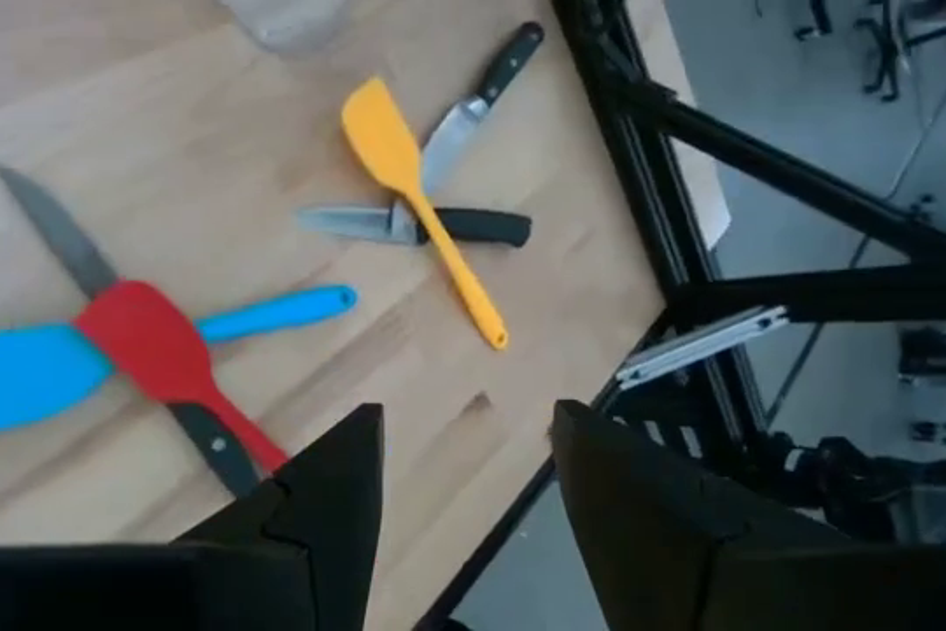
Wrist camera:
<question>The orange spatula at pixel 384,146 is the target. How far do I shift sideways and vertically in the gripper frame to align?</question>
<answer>Left: 0.027 m, up: 0.038 m.</answer>
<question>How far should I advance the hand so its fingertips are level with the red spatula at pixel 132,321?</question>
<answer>Approx. 0.147 m.</answer>
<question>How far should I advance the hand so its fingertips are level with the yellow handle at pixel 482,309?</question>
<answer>Approx. 0.283 m.</answer>
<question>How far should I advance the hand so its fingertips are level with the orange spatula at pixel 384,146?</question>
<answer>Approx. 0.259 m.</answer>
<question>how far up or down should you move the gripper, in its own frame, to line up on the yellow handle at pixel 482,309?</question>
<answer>Down: 0.073 m.</answer>
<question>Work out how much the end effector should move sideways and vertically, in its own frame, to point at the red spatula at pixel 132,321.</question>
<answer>Left: 0.139 m, down: 0.033 m.</answer>
